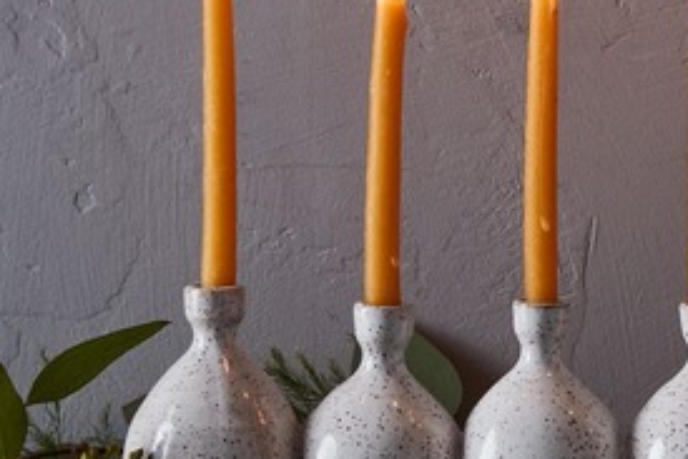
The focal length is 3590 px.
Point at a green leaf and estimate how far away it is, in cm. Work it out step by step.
Pixel: (86, 362)
Opposite edges: (26, 400), (164, 319)
Apparent size = √((164 - 26)² + (400 - 319)²) = 160 px
Real size ≈ 5.1 cm
Distance from the camera = focal length · real size / apparent size = 3590 · 5.1 / 160 = 114.4 cm
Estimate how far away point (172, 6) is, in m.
1.314
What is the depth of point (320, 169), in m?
1.314
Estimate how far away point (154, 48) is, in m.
1.313
